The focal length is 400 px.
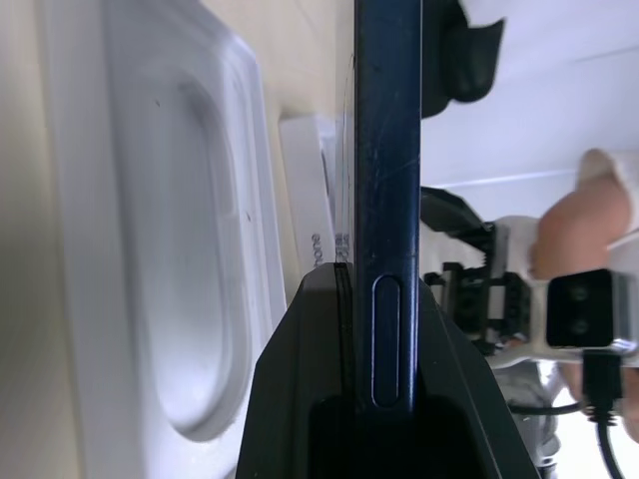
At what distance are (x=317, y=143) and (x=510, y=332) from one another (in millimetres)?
167

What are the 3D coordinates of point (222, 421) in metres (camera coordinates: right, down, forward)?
(-0.037, 0.067, 0.146)

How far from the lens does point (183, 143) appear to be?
141 mm

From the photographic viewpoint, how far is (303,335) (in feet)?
0.220

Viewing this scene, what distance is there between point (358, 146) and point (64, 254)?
8.0 cm

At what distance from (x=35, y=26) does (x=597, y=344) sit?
254 mm

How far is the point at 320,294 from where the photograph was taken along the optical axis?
7.5 cm

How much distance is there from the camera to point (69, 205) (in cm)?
9.7

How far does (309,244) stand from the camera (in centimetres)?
25.7

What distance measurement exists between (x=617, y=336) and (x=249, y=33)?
239 millimetres

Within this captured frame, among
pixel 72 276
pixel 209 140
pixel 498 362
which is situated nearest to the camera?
pixel 72 276

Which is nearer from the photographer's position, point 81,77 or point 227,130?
point 81,77

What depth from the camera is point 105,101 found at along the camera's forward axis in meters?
0.108

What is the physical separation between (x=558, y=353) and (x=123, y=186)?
219 millimetres

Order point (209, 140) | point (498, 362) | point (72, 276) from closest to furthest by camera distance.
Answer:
point (72, 276), point (209, 140), point (498, 362)

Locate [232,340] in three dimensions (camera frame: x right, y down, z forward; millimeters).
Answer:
(-36, 40, 161)

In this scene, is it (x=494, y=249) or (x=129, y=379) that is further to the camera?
(x=494, y=249)

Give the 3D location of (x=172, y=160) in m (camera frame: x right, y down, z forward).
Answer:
(-0.051, -0.029, 0.134)

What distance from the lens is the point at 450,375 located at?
0.206 ft

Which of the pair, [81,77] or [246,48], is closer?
[81,77]

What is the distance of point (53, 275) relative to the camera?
0.092 metres

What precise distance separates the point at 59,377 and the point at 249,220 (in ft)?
0.345

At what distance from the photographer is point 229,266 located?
0.164m
